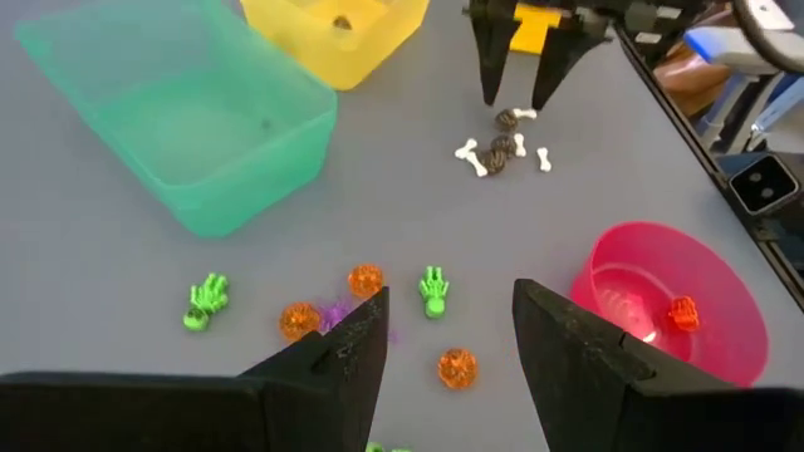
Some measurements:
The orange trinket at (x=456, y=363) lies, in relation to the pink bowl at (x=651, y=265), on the left side of it in the image.
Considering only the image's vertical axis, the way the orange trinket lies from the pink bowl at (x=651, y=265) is down.
